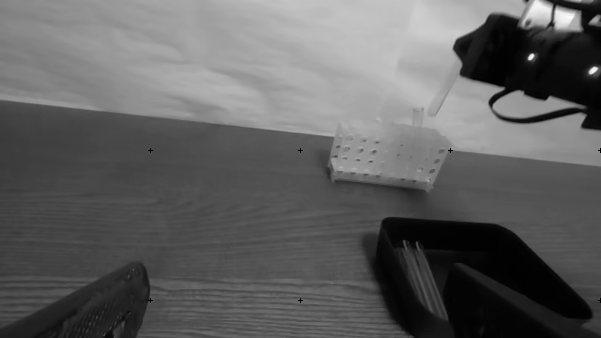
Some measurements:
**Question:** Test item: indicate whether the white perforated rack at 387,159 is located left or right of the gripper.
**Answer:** Right

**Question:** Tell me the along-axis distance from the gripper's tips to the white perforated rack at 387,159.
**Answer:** 38.8 cm

